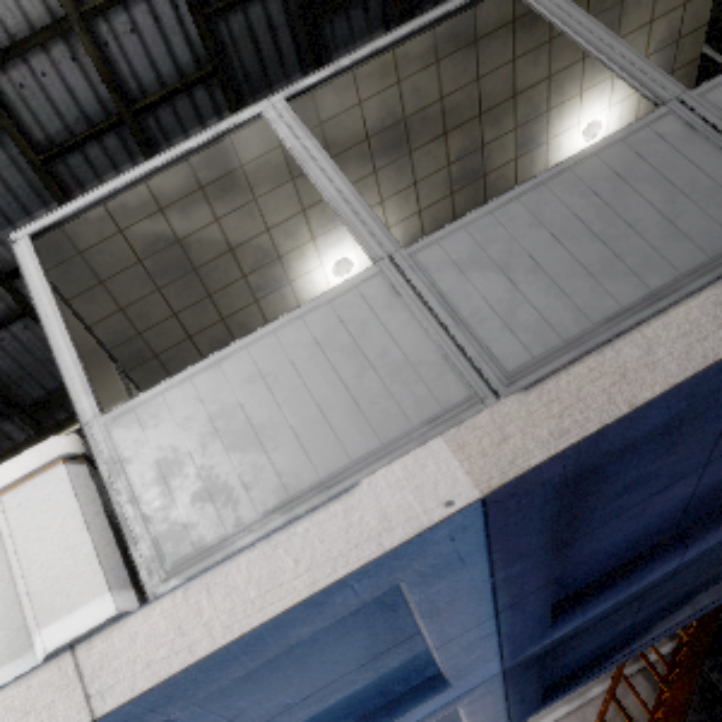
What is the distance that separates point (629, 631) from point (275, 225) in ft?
23.2

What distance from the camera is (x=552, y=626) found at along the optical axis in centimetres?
655

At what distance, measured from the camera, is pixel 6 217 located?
7.48 meters

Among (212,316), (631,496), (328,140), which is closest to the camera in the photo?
(631,496)

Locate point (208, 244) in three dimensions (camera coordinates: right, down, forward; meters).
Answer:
(-1.21, -0.88, 6.17)

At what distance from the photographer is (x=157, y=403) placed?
434 cm

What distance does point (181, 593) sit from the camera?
363 centimetres

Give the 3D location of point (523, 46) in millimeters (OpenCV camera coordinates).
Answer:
(1261, -2407, 6360)

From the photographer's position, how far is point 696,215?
4.37 metres

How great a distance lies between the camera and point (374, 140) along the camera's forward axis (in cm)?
627

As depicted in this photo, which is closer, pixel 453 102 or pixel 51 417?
pixel 453 102

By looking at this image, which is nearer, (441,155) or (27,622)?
(27,622)

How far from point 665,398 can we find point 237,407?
222 cm

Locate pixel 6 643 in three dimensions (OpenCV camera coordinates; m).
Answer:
(-1.82, 1.46, 3.76)

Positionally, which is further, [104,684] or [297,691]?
[297,691]

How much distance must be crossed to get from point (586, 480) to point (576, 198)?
1662 mm

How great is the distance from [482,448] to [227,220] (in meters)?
3.21

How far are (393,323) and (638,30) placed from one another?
4154 mm

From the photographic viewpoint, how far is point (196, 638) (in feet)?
11.5

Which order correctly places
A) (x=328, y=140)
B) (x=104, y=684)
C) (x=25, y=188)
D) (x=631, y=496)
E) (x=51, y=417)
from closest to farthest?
(x=104, y=684)
(x=631, y=496)
(x=328, y=140)
(x=25, y=188)
(x=51, y=417)

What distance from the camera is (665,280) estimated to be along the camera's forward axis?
13.7 feet

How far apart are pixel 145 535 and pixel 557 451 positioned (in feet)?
6.95

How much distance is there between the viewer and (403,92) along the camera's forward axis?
6087 mm
